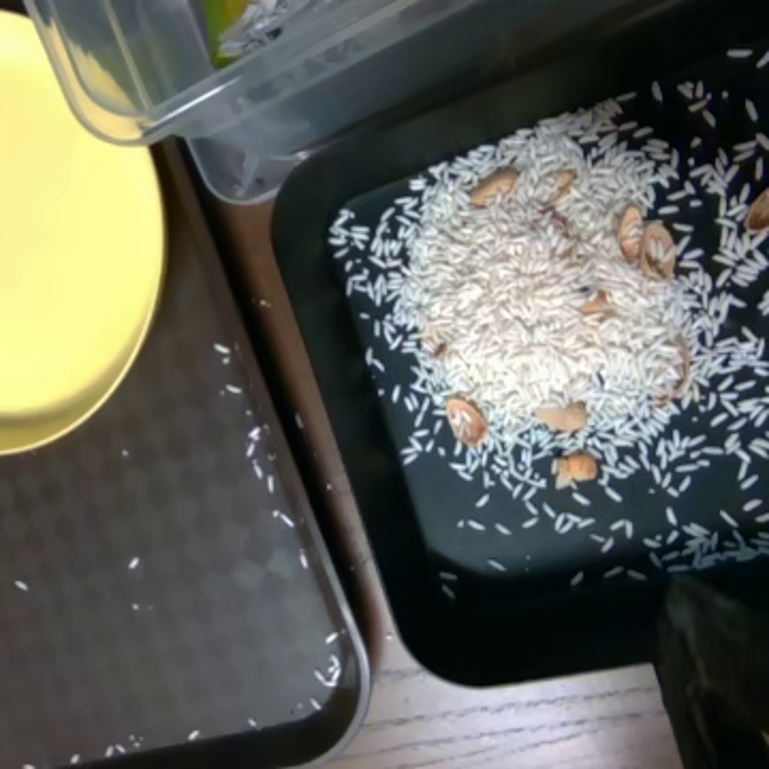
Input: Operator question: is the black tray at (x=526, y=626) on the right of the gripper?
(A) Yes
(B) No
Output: (A) Yes
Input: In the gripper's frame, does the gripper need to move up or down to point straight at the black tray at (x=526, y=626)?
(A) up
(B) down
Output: (B) down
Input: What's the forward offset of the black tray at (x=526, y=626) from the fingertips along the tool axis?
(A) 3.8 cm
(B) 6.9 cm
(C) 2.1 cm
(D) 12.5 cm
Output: (D) 12.5 cm
